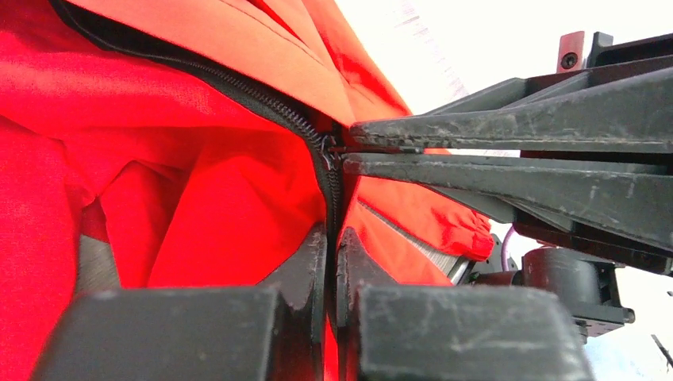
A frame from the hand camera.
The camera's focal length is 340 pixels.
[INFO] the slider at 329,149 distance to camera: 4.3 inches.
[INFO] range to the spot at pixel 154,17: 4.0 inches.
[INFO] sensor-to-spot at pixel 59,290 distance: 7.5 inches.
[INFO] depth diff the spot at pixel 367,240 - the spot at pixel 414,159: 9.8 inches.
